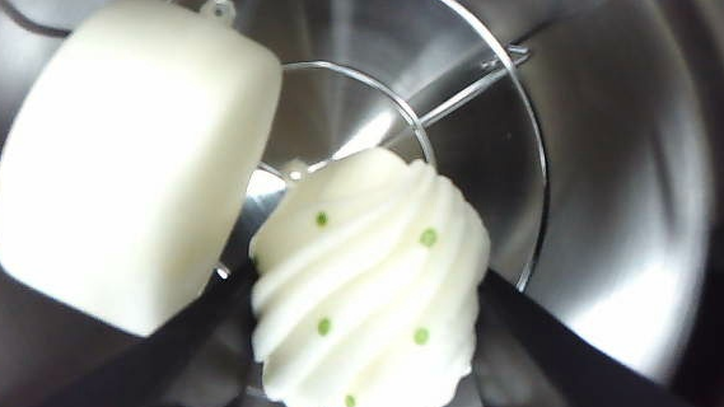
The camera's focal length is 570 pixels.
gripper aperture needed for the smooth cream bun at (132,162)?

42 millimeters

Could you estimate how far the smooth cream bun at (132,162) is from the camera?

92 millimeters

